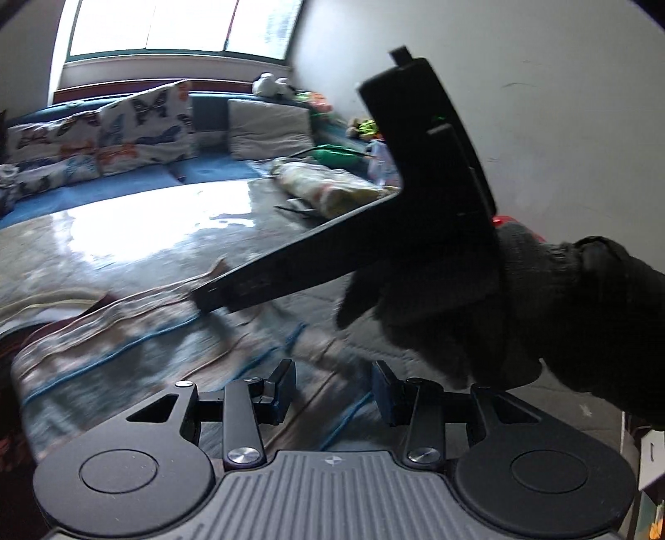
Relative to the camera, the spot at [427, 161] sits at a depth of 106 mm.
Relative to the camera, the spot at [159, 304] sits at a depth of 202 mm.
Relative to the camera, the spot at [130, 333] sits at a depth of 174 mm.
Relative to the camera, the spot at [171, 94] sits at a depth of 1230 mm.
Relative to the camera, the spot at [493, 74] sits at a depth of 1204 mm.
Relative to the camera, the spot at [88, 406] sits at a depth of 132 mm.
